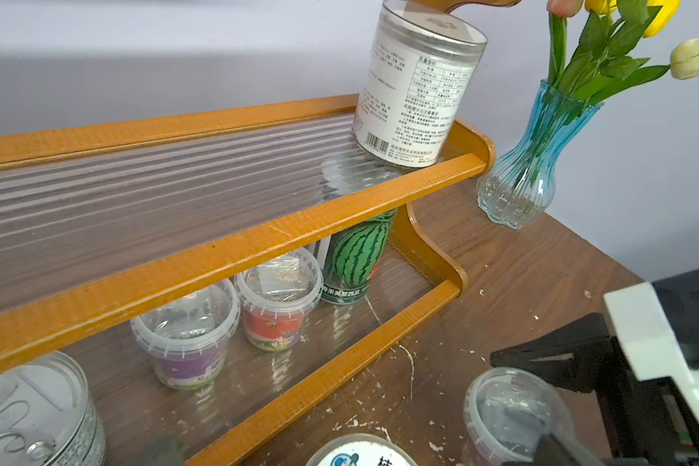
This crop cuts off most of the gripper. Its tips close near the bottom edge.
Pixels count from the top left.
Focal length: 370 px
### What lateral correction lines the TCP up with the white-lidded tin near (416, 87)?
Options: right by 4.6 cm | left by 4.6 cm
right by 4.6 cm

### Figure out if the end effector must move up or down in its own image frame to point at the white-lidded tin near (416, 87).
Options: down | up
up

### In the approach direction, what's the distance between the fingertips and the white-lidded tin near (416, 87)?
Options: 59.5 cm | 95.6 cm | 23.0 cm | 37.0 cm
23.0 cm

